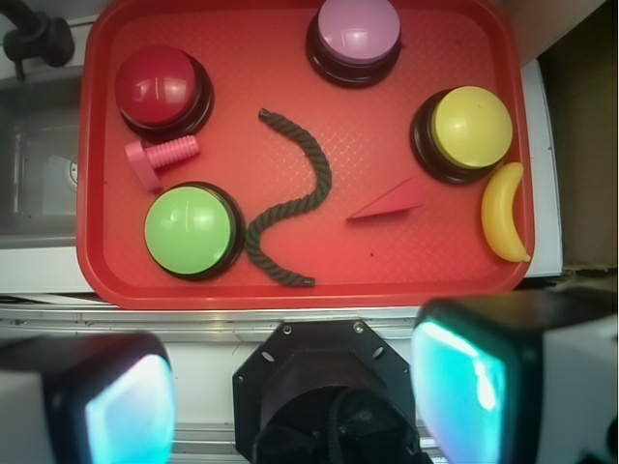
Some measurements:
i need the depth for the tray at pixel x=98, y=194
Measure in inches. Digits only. 11.4
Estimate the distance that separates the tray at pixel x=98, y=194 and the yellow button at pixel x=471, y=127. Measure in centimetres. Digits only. 33.4
